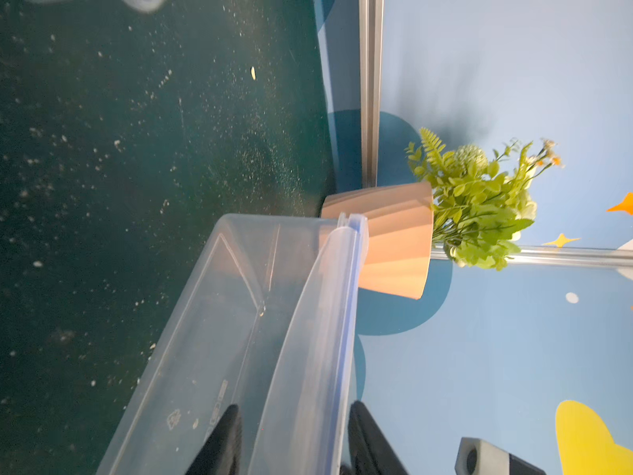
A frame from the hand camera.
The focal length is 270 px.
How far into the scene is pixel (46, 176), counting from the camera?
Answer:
I'd estimate 0.081 metres.
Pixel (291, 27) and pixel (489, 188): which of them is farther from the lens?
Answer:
The more distant is pixel (489, 188).
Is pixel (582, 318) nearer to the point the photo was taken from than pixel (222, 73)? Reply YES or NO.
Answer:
NO
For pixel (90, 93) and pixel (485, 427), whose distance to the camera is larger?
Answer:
Pixel (485, 427) sits farther back.
